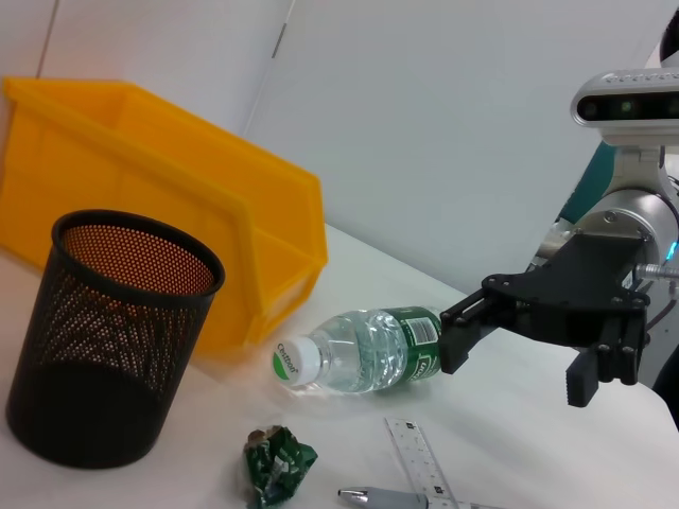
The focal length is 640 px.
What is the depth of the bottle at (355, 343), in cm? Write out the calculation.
Real span: about 6.0 cm
Edges: (354, 311), (359, 394)
Apparent span = sqrt((359 - 354)^2 + (394 - 311)^2) = 83 px
Distance from the camera = focal length * real span / apparent span = 640 * 6.0 / 83 = 46.3 cm
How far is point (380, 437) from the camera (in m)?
0.443
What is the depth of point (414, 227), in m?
0.822
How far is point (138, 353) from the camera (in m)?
0.299
